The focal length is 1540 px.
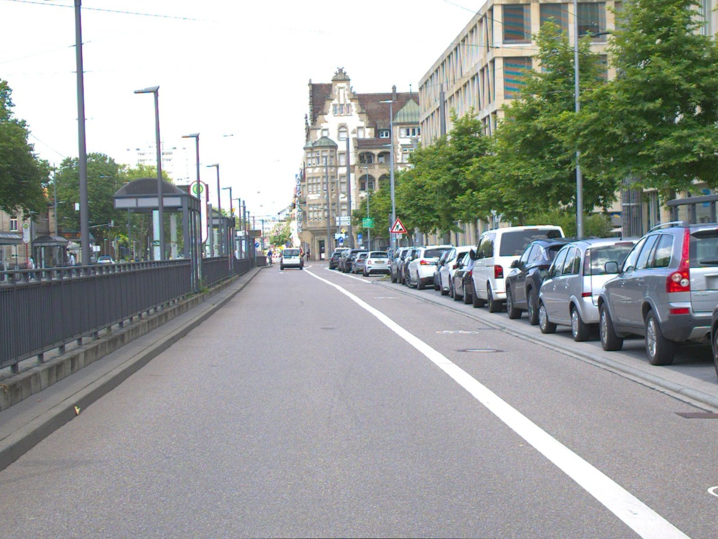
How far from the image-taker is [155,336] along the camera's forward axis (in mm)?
24322

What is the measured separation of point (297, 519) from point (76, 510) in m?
1.26

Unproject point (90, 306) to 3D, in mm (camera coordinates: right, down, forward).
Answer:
(-3226, 441, 18488)

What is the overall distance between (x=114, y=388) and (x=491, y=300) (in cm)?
2319

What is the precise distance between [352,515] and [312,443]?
133 inches

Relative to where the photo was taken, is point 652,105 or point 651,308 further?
point 652,105

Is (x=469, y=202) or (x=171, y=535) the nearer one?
(x=171, y=535)

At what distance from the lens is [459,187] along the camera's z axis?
241 feet

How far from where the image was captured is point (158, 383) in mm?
17156

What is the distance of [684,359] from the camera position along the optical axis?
18992 millimetres

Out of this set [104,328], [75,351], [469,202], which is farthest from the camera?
[469,202]

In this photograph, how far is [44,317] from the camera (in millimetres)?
15286

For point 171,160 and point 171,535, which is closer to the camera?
point 171,535

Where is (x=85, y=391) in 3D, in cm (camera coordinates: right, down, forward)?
(-261, 116, 1465)

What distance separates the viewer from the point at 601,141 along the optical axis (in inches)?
1494

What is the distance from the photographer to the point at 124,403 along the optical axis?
1471 cm

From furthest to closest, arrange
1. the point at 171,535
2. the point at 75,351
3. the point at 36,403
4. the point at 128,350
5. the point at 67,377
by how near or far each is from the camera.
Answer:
the point at 128,350
the point at 75,351
the point at 67,377
the point at 36,403
the point at 171,535

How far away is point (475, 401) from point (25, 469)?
6.01 meters

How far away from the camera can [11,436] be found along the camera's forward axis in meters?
11.0

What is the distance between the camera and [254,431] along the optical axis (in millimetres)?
12459

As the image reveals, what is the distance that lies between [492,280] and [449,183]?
38357mm

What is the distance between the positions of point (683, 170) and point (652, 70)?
282 centimetres

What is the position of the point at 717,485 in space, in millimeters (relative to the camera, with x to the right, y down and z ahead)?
(2229, 1335, 9570)
